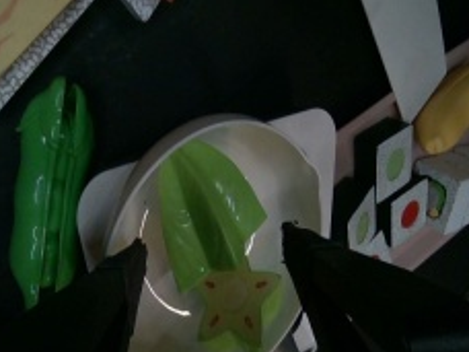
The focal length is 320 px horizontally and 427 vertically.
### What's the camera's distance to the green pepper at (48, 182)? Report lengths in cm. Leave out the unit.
15.0

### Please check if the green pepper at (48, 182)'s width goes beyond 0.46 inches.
yes

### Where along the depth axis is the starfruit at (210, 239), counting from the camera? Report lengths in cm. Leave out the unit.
13.9

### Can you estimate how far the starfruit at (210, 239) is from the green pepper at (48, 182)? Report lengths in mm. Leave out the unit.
79

